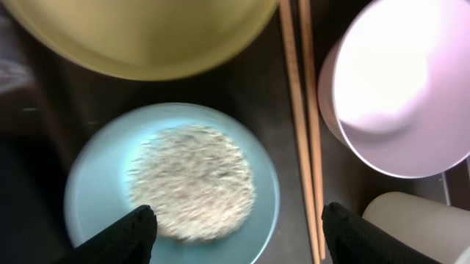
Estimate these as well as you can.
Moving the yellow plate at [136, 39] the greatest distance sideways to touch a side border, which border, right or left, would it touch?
Right.
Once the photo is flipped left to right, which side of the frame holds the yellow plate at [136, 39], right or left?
Right.
